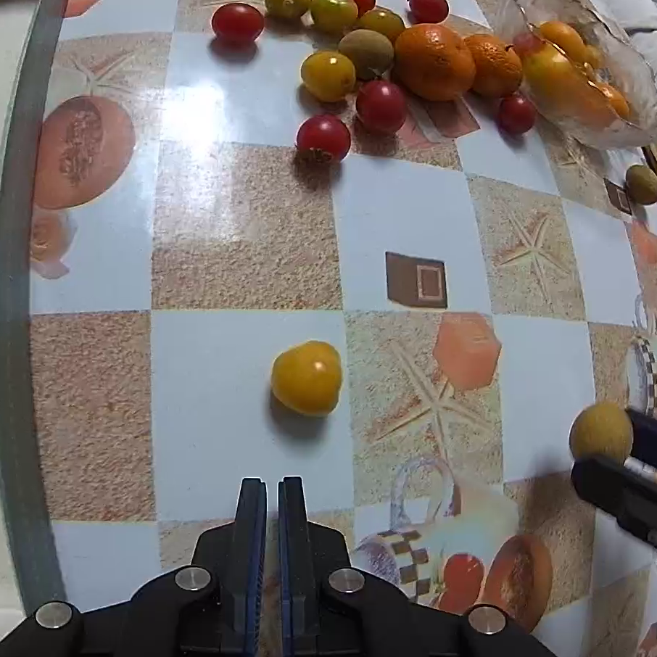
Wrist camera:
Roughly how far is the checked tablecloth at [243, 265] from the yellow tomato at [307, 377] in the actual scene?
4.6 cm
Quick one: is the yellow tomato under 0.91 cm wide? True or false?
false
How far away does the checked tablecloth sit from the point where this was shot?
14.7 cm
